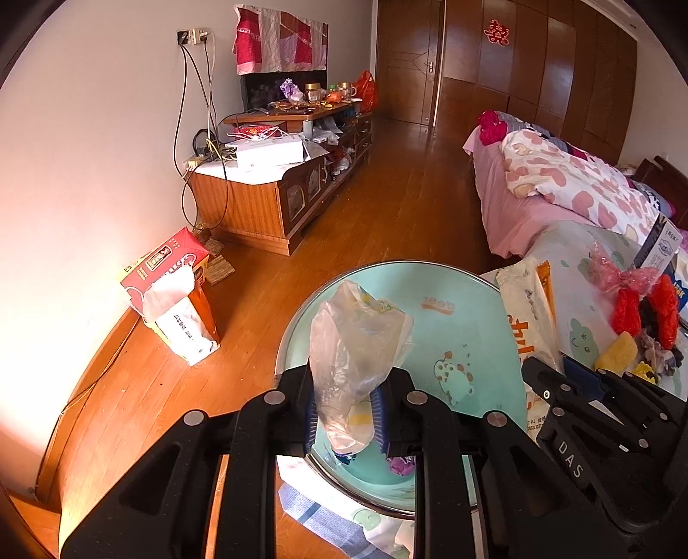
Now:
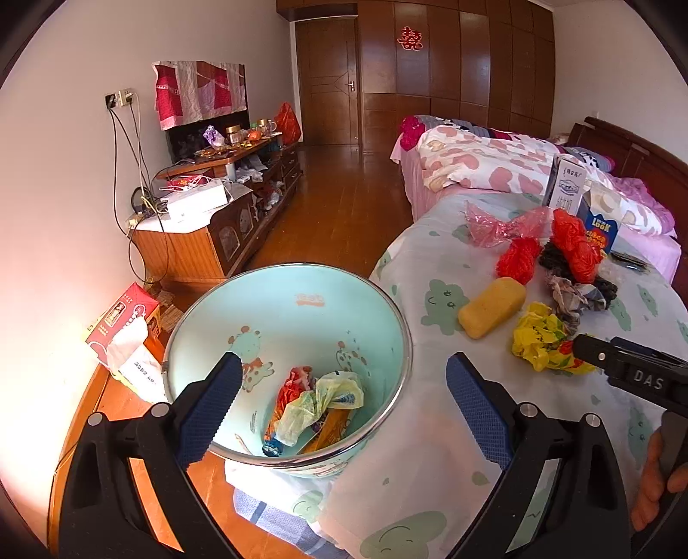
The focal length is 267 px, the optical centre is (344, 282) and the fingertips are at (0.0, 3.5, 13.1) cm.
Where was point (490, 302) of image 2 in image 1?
[619, 356]
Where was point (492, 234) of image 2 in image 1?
[612, 281]
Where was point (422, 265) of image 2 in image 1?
[561, 299]
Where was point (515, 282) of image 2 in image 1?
[631, 338]
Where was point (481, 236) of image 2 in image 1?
[604, 280]
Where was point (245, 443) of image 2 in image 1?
[328, 451]
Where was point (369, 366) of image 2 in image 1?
[475, 384]
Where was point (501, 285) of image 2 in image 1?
[626, 341]
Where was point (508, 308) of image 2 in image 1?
[629, 364]
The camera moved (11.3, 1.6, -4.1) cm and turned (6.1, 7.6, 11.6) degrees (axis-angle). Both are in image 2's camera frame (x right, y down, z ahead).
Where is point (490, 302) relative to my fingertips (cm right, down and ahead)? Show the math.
Same point in image 1: (619, 356)
Lens distortion: too large to triangulate
Estimated depth ≈ 19.6 cm
Right of the camera ≈ 12.1 cm
Down from the camera ≈ 1.6 cm
Offset = (right, down, depth) − fingertips = (12.1, 1.6, 19.6) − (0.0, 3.5, 13.1) = (12.1, -1.9, 6.5) cm
Would the fingertips close on that exact spot? no
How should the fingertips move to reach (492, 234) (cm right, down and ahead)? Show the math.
Same point in image 1: (612, 281)
Lens distortion: too large to triangulate
Estimated depth ≈ 27.8 cm
Right of the camera ≈ 17.6 cm
Down from the camera ≈ -5.7 cm
Offset = (right, down, depth) − fingertips = (17.6, -5.7, 27.8) − (0.0, 3.5, 13.1) = (17.6, -9.2, 14.7) cm
Would the fingertips close on that exact spot? no
